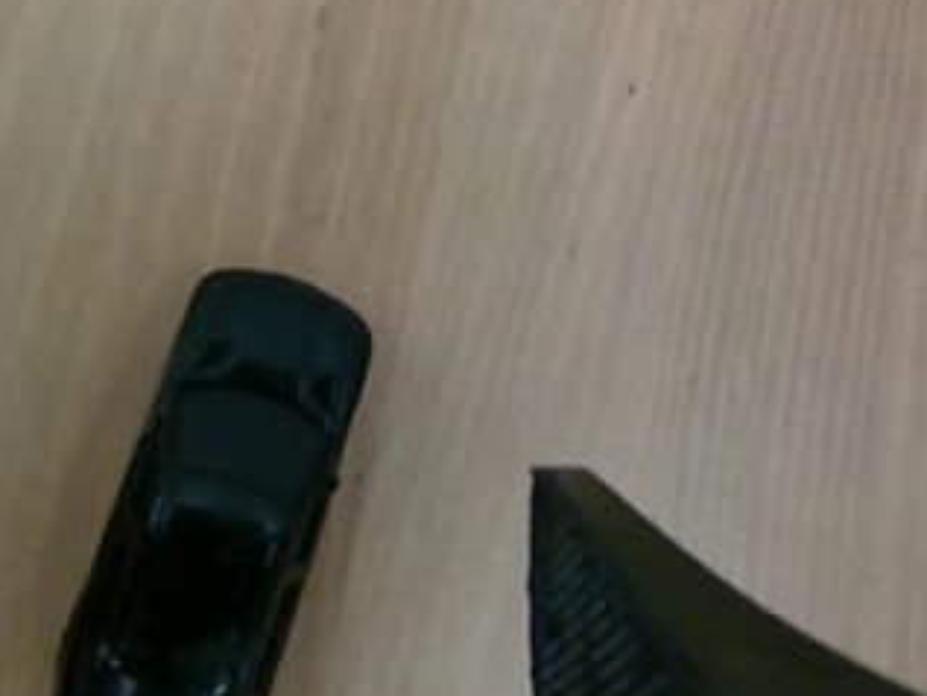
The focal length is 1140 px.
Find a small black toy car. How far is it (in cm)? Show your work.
Pixel: (220, 527)
Endpoints: (118, 496), (308, 564)
Span in pixels = √((308 − 118)² + (564 − 496)²) = 202 px
Real span ≈ 2.7 cm
Depth = focal length × real span ÷ span in pixels = 1140 × 2.7 ÷ 202 = 15.2 cm
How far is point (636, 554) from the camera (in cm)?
9.6
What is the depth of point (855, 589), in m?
0.183
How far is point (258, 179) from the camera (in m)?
0.177
